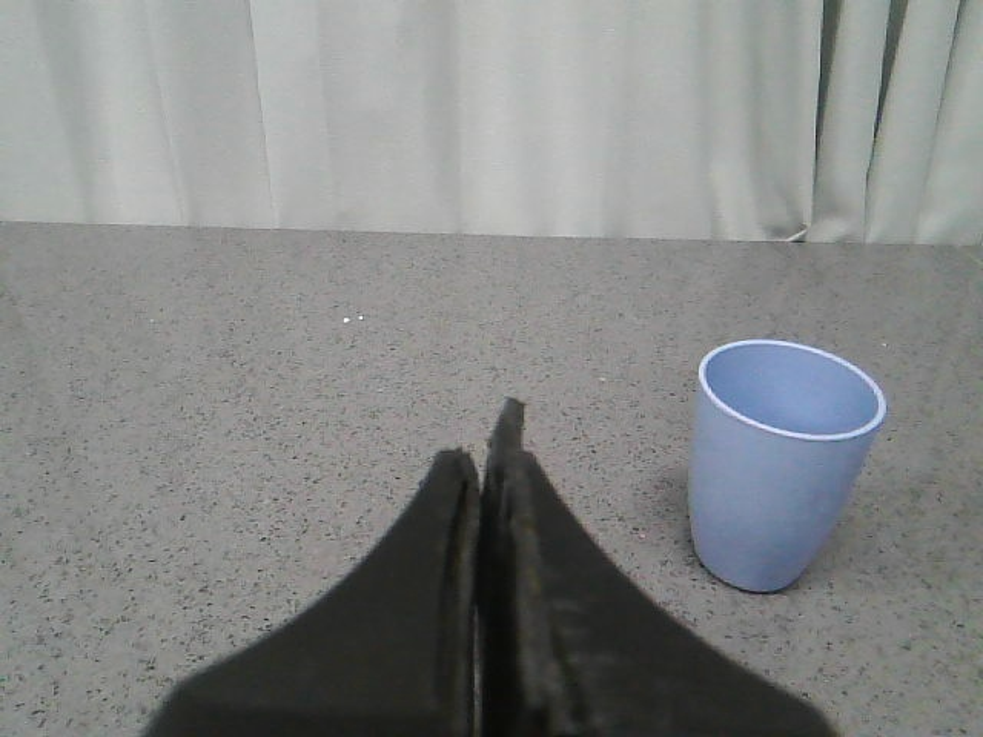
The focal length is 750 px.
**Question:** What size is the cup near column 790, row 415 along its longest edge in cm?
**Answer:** About 12.0 centimeters.

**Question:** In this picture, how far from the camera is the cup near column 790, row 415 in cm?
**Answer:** About 38.0 centimeters.

